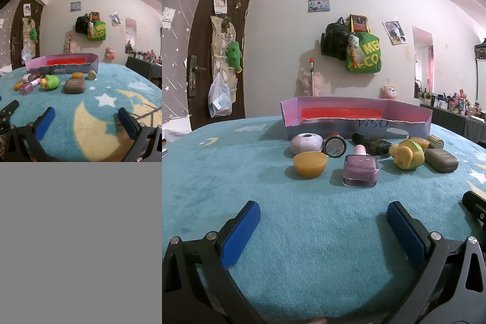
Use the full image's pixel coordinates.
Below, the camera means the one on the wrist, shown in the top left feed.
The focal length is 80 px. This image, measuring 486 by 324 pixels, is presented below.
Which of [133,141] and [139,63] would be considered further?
[139,63]

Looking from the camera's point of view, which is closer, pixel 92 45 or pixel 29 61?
pixel 29 61

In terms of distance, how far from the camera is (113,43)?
1.245 metres

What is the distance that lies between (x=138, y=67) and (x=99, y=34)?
0.845m

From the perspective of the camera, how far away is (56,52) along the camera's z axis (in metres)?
1.366

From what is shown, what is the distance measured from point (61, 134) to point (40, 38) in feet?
5.642

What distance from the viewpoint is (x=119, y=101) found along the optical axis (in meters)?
0.128

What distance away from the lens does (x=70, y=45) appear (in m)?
1.198

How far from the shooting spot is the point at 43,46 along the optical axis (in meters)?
1.312

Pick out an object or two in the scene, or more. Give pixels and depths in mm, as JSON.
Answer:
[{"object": "yellow moon", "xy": [98, 124], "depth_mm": 87}]

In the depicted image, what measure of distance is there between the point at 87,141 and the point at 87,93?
0.339 feet

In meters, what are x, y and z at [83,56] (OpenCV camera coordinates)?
(0.014, -0.153, 0.468)

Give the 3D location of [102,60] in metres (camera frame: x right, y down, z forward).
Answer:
(0.413, -0.406, 1.388)

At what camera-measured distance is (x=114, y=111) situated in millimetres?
106

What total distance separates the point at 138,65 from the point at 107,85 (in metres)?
1.201

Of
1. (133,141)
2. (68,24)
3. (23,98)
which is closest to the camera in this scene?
(133,141)

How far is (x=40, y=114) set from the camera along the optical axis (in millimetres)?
103

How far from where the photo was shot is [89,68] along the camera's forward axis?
27.7 centimetres
